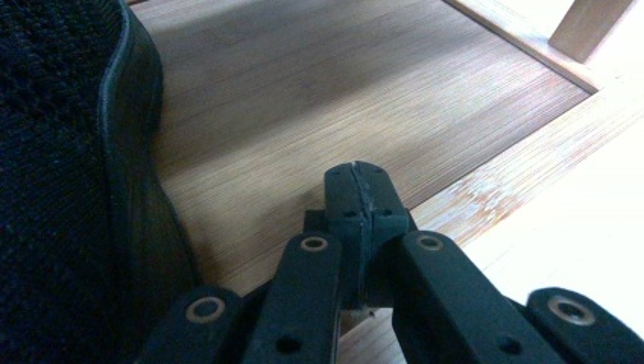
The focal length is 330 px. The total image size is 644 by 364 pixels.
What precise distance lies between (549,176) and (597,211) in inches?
0.81

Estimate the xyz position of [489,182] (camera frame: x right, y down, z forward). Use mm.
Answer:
(62, 0, 122)

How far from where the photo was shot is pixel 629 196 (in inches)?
4.94

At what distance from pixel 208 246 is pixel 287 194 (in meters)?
0.033

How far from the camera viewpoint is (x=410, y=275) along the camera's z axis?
68mm

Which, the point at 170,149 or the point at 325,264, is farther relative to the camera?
the point at 170,149

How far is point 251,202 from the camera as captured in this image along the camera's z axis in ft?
0.393

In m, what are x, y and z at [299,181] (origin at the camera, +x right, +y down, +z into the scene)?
(-0.008, 0.000, 0.125)

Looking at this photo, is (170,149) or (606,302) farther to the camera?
(170,149)

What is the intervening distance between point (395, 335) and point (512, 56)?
0.496 ft

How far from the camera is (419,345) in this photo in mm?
65

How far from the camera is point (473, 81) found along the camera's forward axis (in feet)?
0.511

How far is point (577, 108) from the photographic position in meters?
0.143

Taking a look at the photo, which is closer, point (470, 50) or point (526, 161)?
point (526, 161)

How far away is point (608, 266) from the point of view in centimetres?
11.0

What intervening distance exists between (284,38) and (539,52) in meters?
0.128

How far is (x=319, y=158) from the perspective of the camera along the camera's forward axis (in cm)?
13.1

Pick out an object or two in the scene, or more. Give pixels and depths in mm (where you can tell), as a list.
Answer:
- black shoe (61,182)
- bare shelf board (319,84): 154 mm
